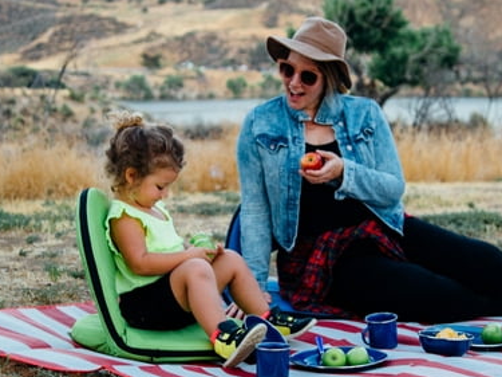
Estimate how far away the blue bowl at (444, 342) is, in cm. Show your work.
Edge pixels: (419, 341), (470, 341)
Actual size ~ 20.9 cm
Apparent size = 470 - 419 = 51 px
Focal length ~ 900 px
Depth = focal length * actual size / apparent size = 900 * 20.9 / 51 = 368.8 cm
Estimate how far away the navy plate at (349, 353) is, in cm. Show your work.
Edge pixels: (291, 358), (387, 358)
Actual size ~ 38.4 cm
Apparent size = 387 - 291 = 96 px
Depth = focal length * actual size / apparent size = 900 * 38.4 / 96 = 360.0 cm
